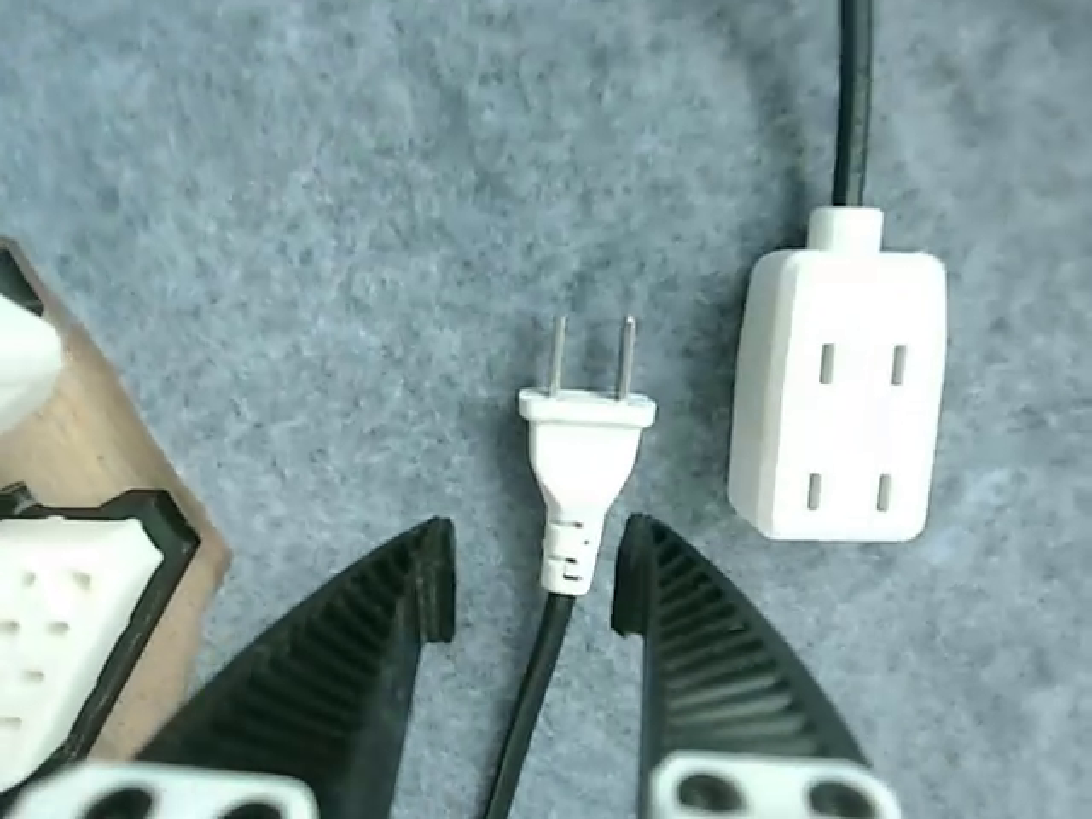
The real-world length of the white outlet block comes to approximately 60 mm.
The photo places the white outlet block at a depth of 137 mm.
Measured in 3D, the distance from the white outlet block at (x=836, y=393) to the white two-prong plug at (x=584, y=447) is 47 mm.
